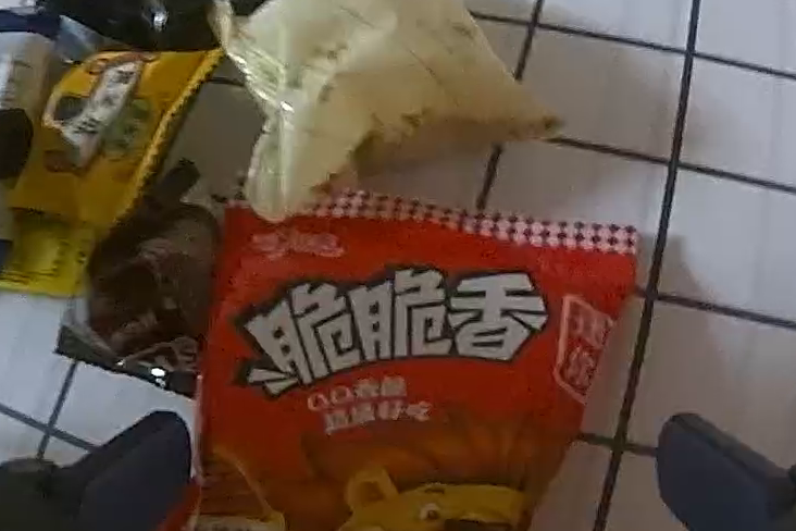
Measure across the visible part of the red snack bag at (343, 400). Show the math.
Actual span: about 8.1 cm
Edges: (202, 380), (576, 435)
Apparent span = sqrt((576 - 202)^2 + (435 - 380)^2) = 378 px
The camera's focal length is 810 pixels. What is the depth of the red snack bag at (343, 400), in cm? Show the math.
Depth = focal length * actual span / apparent span = 810 * 8.1 / 378 = 17.4 cm
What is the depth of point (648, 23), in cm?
23.9
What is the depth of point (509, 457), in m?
0.154
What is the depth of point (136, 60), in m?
0.210
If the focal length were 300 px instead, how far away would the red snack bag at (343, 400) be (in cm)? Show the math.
Depth = focal length * actual span / apparent span = 300 * 8.1 / 378 = 6.4 cm
